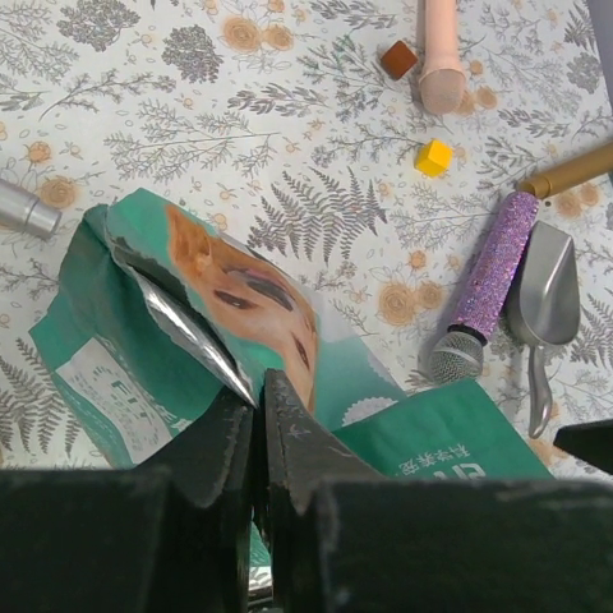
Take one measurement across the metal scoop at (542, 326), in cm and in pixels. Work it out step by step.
Physical size ≈ 22.7 cm
Edge pixels: (542, 222), (542, 432)
Size in pixels = 432 − 222 = 210 px
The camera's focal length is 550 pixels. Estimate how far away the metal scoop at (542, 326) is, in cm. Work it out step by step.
Distance = focal length × physical size / size in pixels = 550 × 22.7 / 210 = 59.5 cm
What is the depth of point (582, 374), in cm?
61.7
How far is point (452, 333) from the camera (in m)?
0.533
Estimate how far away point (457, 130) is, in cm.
62.4
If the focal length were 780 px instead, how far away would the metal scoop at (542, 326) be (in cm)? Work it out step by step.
Distance = focal length × physical size / size in pixels = 780 × 22.7 / 210 = 84.3 cm
